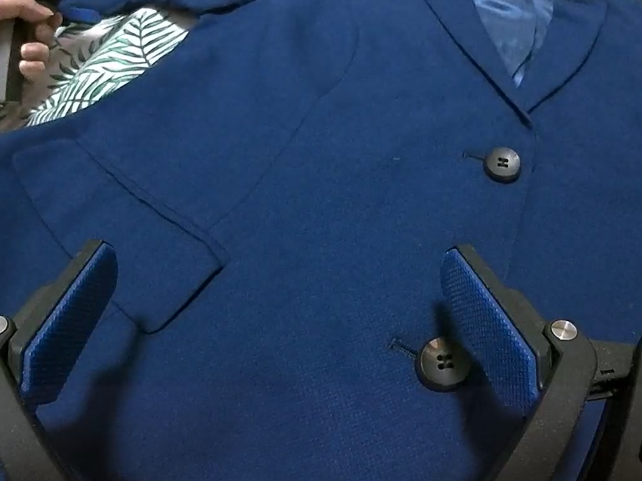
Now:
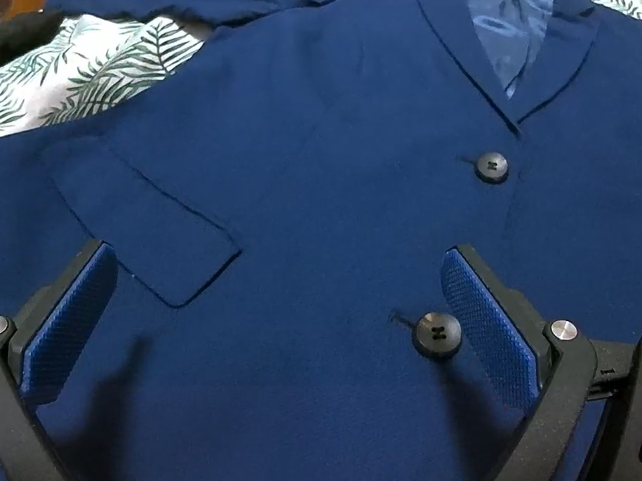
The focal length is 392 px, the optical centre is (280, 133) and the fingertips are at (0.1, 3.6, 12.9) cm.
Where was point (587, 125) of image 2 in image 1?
[601, 113]
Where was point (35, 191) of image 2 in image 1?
[6, 198]
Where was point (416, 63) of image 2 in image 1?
[415, 48]
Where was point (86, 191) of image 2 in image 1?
[58, 197]
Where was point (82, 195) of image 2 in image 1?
[55, 202]
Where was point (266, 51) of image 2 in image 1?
[254, 38]
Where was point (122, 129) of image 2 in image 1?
[99, 128]
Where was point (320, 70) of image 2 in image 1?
[311, 56]
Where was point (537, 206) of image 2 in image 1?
[545, 202]
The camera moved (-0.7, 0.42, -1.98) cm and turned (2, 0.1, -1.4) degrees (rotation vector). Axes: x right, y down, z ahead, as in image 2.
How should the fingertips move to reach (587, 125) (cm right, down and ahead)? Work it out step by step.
In image 1: (601, 113)
Lens distortion: too large to triangulate
Depth by eye ≈ 20.7 cm
Right of the camera ≈ 21.1 cm
Down from the camera ≈ -0.6 cm
From the fingertips = (right, down, depth) - fingertips = (21.1, -0.6, 20.7) - (0.1, 3.6, 12.9) = (21.0, -4.2, 7.8) cm
Is that point where the fingertips would close? no
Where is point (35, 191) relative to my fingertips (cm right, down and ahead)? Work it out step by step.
In image 1: (6, 198)
Lens distortion: too large to triangulate
Depth by eye ≈ 18.3 cm
Right of the camera ≈ -13.4 cm
Down from the camera ≈ 3.2 cm
From the fingertips = (right, down, depth) - fingertips = (-13.4, 3.2, 18.3) - (0.1, 3.6, 12.9) = (-13.5, -0.4, 5.4) cm
Is that point where the fingertips would close? no
